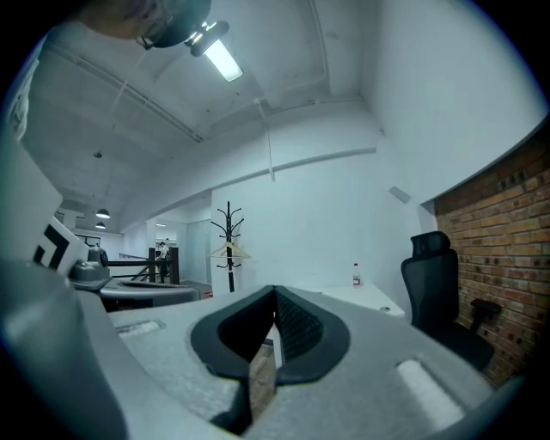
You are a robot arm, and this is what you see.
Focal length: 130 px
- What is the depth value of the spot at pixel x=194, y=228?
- roughly 14.7 feet
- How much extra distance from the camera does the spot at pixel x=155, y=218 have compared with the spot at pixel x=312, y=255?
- roughly 8.7 feet
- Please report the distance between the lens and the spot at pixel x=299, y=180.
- roughly 4.9 feet
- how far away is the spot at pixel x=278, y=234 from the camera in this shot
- roughly 4.9 feet
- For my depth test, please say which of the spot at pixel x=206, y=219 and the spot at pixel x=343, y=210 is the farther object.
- the spot at pixel x=206, y=219
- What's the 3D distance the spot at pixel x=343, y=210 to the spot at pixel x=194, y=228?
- roughly 16.3 feet
